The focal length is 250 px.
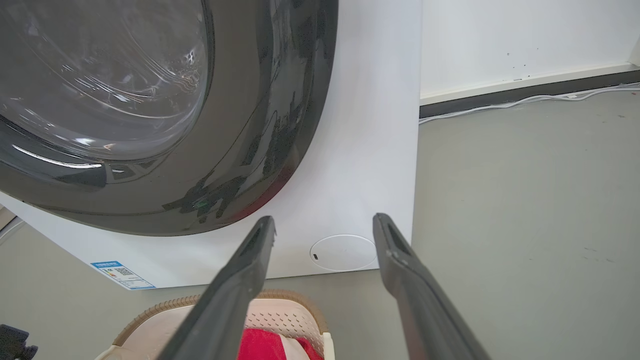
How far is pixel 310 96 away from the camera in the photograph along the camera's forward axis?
190 mm

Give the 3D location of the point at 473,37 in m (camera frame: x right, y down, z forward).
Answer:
(0.349, -0.325, 0.536)

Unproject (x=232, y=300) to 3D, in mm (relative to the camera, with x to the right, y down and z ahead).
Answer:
(-25, 35, 70)

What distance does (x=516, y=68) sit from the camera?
0.58 m

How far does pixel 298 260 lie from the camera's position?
0.42 m

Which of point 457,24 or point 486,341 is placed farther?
point 457,24

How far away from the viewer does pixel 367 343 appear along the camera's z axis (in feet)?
1.24

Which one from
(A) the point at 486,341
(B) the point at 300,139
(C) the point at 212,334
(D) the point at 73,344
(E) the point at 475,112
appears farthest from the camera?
(E) the point at 475,112

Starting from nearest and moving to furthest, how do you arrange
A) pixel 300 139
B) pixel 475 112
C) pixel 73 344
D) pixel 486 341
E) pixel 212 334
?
pixel 212 334 < pixel 300 139 < pixel 486 341 < pixel 73 344 < pixel 475 112

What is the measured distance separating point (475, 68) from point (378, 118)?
515 millimetres

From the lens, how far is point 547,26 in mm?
517

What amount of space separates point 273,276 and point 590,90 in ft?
3.03

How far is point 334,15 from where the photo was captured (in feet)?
0.51

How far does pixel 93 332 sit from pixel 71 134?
0.46m

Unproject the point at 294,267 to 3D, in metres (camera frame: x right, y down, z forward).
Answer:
(-0.045, 0.158, 0.442)

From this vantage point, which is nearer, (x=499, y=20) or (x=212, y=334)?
(x=212, y=334)

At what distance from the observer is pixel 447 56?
56.6cm

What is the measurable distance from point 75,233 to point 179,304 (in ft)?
0.74

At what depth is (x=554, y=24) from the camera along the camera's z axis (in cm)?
51.5

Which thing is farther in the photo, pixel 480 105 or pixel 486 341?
pixel 480 105

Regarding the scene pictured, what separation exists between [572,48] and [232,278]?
0.87m

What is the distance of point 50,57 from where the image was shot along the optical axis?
231 millimetres

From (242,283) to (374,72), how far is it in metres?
0.20
